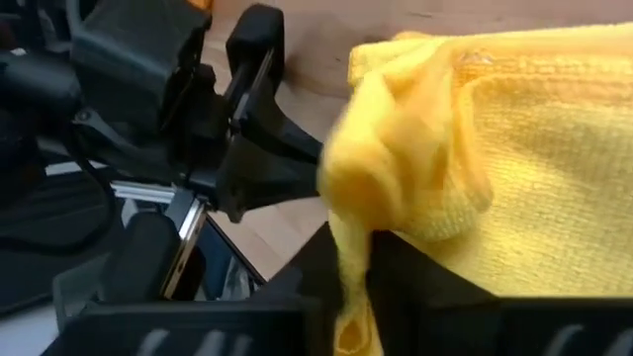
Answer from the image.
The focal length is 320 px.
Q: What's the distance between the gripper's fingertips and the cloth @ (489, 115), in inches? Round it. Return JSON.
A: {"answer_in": 2}
